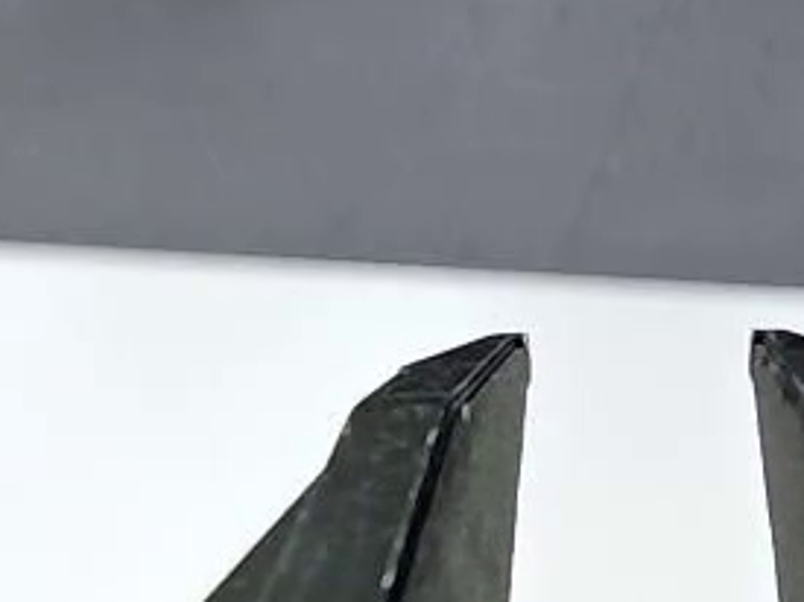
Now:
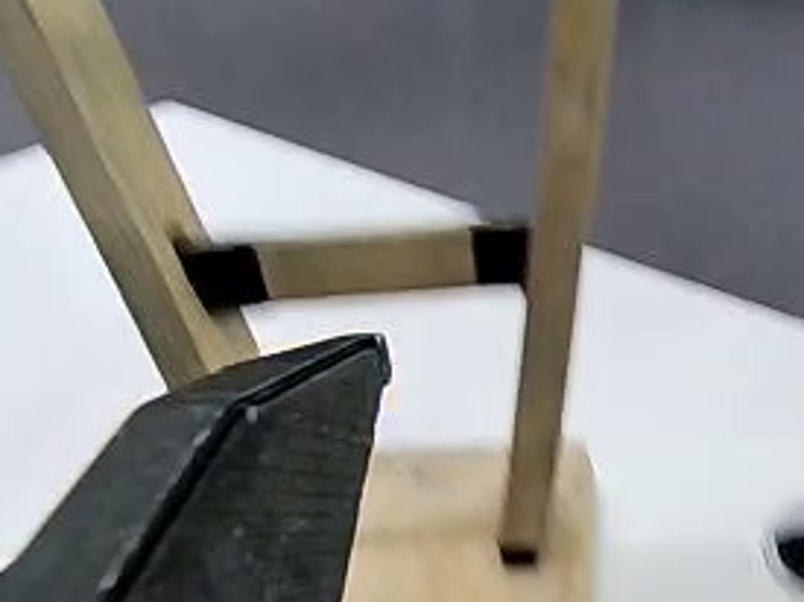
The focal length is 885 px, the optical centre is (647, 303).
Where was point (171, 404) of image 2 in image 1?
on the gripper
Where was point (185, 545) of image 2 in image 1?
on the gripper
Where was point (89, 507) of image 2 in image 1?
on the gripper
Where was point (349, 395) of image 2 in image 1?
on the gripper
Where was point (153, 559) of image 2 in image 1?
on the gripper
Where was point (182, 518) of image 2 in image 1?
on the gripper
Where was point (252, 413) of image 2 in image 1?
on the gripper
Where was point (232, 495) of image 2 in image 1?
on the gripper
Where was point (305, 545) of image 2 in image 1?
on the gripper
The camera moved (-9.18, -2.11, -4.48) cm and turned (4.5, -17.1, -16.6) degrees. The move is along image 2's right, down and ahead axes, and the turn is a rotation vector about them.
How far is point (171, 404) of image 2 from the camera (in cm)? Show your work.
Same point in image 1: it moves with the camera, so can't triangulate
Depth by eye ≈ 7.4 cm
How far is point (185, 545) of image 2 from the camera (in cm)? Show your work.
Same point in image 1: it moves with the camera, so can't triangulate
Depth by eye ≈ 6.2 cm
